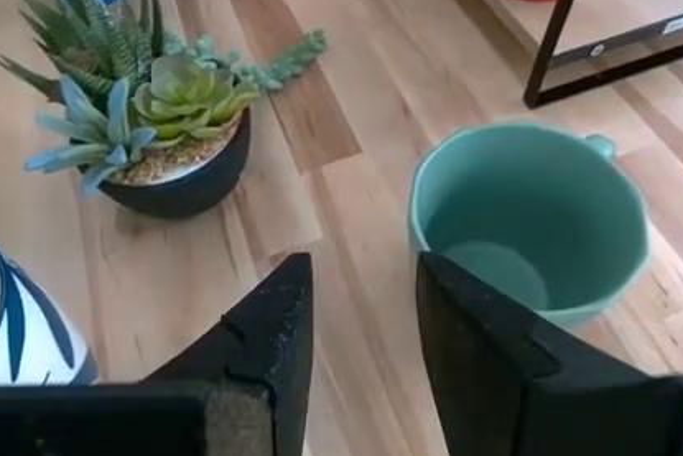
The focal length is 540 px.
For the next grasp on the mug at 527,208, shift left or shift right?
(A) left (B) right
(B) right

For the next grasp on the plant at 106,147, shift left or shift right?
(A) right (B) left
(B) left

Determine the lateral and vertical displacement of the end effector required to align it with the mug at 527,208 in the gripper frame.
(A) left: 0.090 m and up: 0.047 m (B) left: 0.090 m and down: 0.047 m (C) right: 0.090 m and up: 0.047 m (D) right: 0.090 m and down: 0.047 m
(D) right: 0.090 m and down: 0.047 m

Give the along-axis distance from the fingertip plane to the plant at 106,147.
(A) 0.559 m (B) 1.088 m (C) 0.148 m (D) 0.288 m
(C) 0.148 m

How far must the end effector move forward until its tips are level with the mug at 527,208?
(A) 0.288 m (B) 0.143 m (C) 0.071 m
(B) 0.143 m

